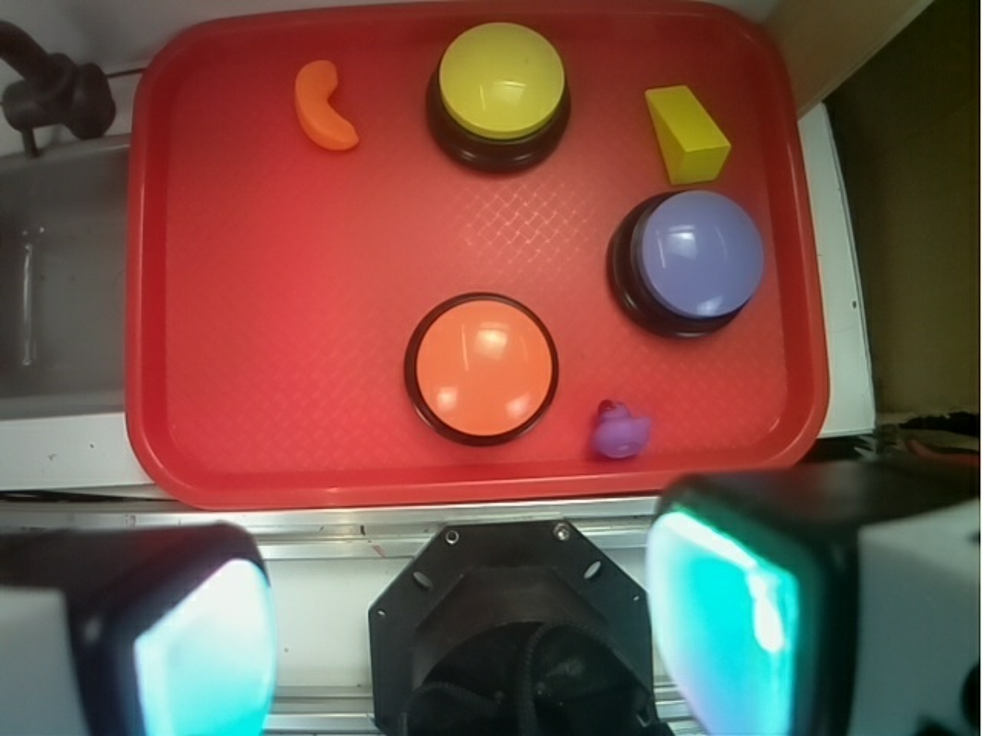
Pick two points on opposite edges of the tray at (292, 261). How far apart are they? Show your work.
Actual size ≈ 40.9 cm
Edge pixels: (130, 265), (812, 238)
Size in the image = √((812 − 130)² + (265 − 238)²) = 683 px
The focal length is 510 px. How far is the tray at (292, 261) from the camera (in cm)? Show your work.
Depth = focal length × actual size ÷ size in the image = 510 × 40.9 ÷ 683 = 30.5 cm
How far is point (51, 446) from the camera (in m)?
0.305
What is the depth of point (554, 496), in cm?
29.1
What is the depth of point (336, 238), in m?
0.306
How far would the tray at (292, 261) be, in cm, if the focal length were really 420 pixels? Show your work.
Depth = focal length × actual size ÷ size in the image = 420 × 40.9 ÷ 683 = 25.2 cm
